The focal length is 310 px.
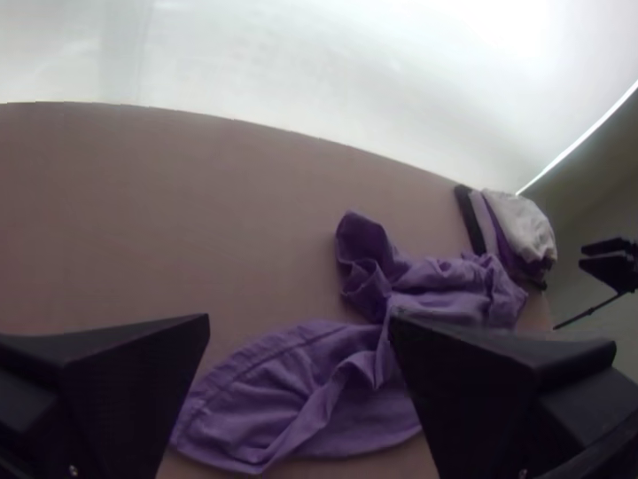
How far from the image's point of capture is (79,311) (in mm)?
201

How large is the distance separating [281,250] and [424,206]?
0.315m

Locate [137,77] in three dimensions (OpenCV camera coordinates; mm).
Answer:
(-304, -281, 402)

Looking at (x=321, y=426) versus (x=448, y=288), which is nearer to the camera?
(x=321, y=426)

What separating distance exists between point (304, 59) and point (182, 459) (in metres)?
0.577

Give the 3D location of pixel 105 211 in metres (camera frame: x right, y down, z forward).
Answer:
(-0.216, -0.030, 0.256)

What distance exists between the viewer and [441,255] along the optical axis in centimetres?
48.5

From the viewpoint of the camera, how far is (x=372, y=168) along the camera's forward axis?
0.510m

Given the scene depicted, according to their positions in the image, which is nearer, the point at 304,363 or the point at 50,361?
the point at 50,361

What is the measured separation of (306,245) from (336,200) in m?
0.097

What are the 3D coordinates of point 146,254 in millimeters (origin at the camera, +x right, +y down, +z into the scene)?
(-165, 14, 260)

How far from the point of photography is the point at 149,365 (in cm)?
6.4

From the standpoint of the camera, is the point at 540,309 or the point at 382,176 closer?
the point at 382,176

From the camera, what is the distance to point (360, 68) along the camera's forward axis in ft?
1.649

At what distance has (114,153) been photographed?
29.1 centimetres

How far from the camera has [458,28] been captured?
1.439 ft

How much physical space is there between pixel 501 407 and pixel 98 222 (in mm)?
330

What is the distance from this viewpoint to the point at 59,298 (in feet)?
0.639

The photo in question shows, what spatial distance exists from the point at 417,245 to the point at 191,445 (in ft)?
1.339

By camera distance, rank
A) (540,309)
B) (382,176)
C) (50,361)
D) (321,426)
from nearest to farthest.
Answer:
(50,361), (321,426), (382,176), (540,309)

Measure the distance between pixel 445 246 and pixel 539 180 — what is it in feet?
2.706

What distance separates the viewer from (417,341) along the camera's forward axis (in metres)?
0.087

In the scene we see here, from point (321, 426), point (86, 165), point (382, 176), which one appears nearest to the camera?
point (321, 426)
